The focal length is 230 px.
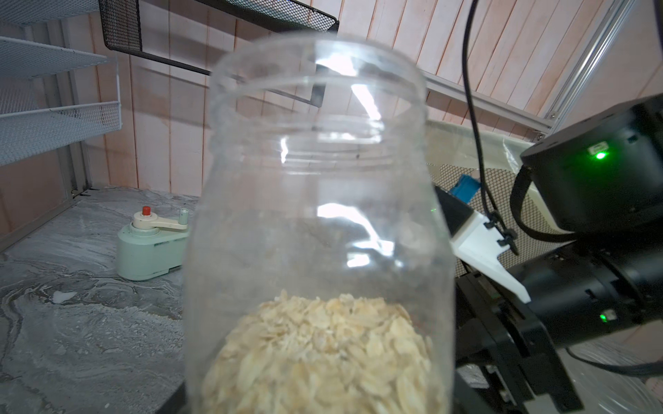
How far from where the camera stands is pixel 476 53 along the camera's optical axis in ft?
1.993

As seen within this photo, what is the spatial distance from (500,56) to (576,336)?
0.742 m

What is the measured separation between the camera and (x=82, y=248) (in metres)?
0.342

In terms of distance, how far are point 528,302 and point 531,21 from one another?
0.796 m

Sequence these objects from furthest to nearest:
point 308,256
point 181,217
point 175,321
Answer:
point 181,217, point 175,321, point 308,256

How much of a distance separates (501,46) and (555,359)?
769 mm

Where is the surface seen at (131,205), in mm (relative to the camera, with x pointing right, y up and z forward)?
(-385, 13, 460)

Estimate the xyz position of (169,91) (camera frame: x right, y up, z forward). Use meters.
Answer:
(-0.316, 0.228, 0.470)

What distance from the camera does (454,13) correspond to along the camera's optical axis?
56.0 cm

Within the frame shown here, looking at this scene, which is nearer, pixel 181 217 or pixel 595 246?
pixel 595 246

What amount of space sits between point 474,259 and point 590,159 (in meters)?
0.083

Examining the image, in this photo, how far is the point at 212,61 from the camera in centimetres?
49.6

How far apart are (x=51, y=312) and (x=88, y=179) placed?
34.8 cm

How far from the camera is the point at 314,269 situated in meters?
0.080

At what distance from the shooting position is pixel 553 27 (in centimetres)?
61.2

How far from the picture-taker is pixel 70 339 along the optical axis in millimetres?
239

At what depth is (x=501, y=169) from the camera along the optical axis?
10.02 inches

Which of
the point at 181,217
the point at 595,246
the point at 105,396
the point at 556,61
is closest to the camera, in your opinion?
the point at 595,246

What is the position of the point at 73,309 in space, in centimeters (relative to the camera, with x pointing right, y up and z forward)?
(-29.0, -10.4, 26.5)

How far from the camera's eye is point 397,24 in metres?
0.542

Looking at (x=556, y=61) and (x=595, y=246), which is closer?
(x=595, y=246)

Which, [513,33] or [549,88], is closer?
[513,33]

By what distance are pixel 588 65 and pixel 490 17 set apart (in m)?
0.335
